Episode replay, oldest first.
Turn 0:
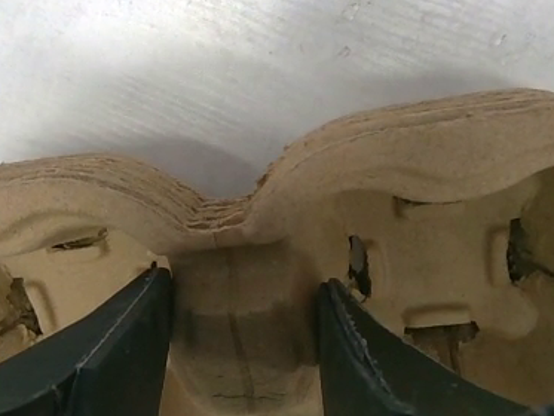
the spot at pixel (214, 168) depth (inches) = 8.0
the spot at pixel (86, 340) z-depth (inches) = 3.8
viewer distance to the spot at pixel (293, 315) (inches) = 5.5
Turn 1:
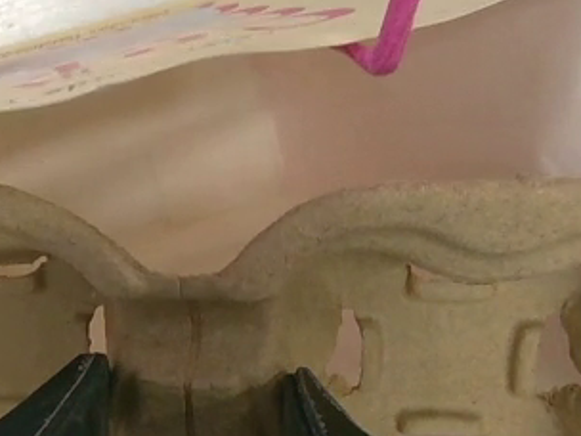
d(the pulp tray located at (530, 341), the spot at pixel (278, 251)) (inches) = 2.9
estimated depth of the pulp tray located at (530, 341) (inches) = 6.7
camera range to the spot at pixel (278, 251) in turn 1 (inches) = 5.1
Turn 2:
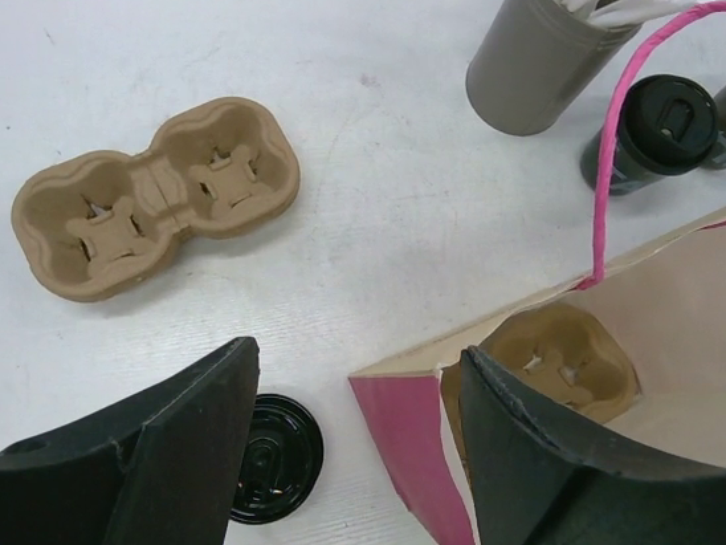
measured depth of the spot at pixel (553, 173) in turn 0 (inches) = 5.7
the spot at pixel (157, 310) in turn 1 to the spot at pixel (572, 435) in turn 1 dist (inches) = 3.9
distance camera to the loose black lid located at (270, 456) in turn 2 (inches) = 15.7
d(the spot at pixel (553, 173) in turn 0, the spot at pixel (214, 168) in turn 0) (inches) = 4.2
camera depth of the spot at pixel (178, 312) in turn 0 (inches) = 5.6
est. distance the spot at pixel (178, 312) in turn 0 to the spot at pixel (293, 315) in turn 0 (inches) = 1.1
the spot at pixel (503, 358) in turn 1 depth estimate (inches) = 6.8
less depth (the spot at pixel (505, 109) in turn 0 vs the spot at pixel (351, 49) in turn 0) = spot at pixel (505, 109) in turn 0
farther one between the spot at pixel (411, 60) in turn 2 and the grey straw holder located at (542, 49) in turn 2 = spot at pixel (411, 60) in turn 2
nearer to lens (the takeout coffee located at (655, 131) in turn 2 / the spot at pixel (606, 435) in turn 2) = spot at pixel (606, 435) in turn 2
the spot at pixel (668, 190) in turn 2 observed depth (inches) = 21.0
